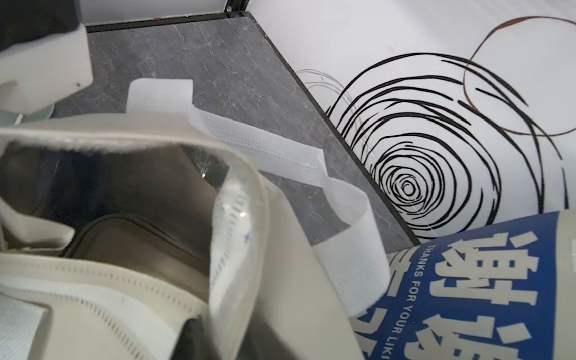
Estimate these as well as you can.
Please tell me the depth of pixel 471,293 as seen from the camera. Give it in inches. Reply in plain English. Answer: From where the picture was taken, pixel 471,293 is about 11.5 inches away.
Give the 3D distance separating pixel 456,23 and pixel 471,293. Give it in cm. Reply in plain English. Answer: The real-world distance between pixel 456,23 and pixel 471,293 is approximately 29.9 centimeters.
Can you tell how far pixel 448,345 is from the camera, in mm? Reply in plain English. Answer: From where the picture was taken, pixel 448,345 is about 263 millimeters away.
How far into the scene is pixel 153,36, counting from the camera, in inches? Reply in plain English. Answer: Pixel 153,36 appears at a camera distance of 18.4 inches.
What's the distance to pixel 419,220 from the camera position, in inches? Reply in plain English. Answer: Relative to the camera, pixel 419,220 sits at a depth of 21.6 inches.
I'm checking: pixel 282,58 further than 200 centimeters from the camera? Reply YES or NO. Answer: NO
